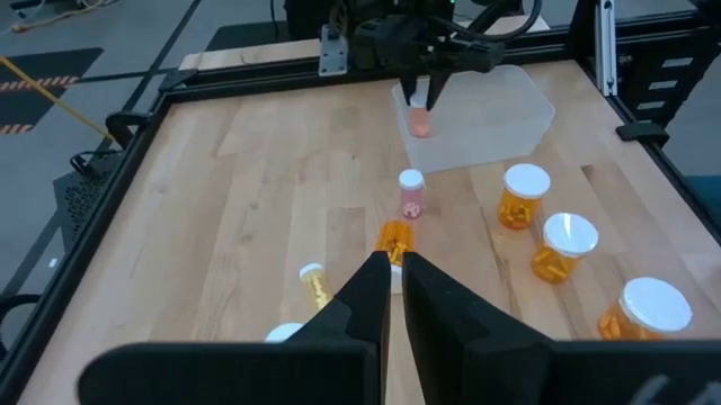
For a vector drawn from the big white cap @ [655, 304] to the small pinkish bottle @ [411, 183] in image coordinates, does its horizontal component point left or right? left
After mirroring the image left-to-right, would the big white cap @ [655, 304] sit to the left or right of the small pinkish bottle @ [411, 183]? left
